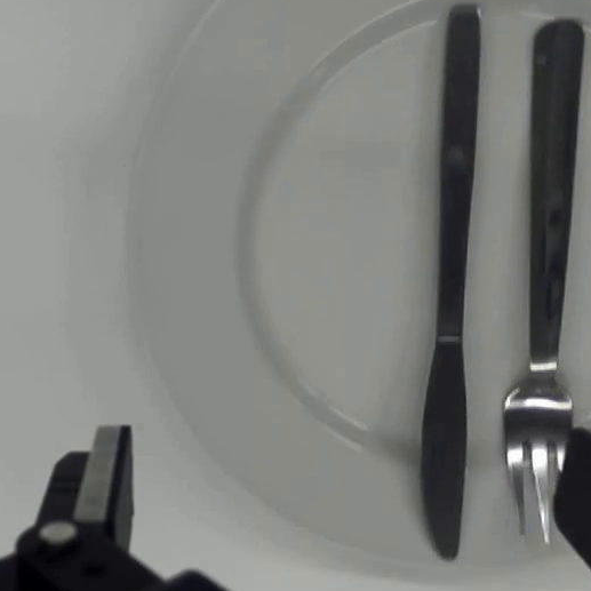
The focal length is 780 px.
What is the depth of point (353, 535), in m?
0.335
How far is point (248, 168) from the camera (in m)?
0.299
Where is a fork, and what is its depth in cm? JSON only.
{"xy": [546, 221], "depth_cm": 28.9}
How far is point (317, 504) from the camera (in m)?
0.332
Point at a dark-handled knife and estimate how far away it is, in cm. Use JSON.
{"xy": [454, 280], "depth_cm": 29.7}
